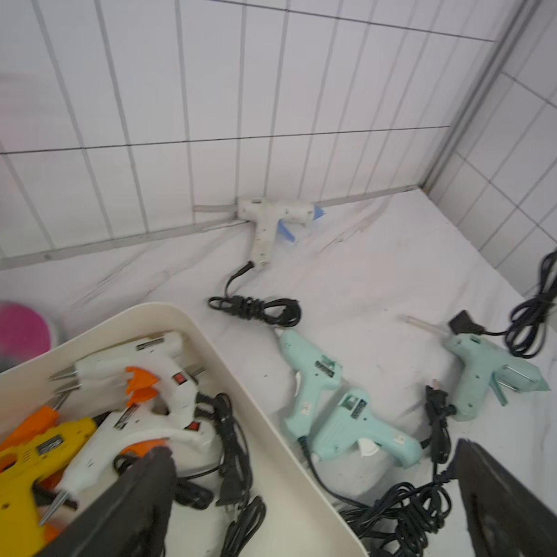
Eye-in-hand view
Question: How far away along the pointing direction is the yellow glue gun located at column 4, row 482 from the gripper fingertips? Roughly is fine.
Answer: 9 centimetres more.

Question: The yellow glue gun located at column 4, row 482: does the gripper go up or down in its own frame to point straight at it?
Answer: It's down in the gripper's frame.

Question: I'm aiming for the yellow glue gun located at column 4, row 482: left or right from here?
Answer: I'd say left.

